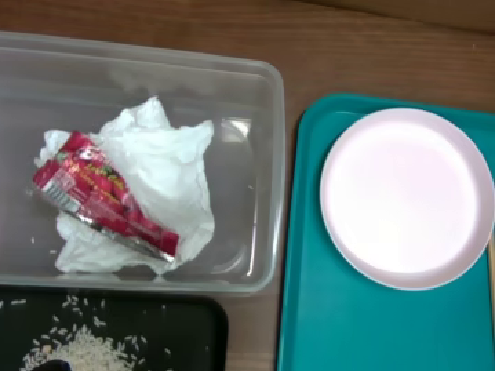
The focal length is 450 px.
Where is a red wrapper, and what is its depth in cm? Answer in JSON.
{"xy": [77, 179], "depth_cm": 37.8}
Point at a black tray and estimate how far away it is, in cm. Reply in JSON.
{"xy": [182, 322], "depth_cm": 42.3}
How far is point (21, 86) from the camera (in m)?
0.409
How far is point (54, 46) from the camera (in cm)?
34.4
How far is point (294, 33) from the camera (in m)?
0.483
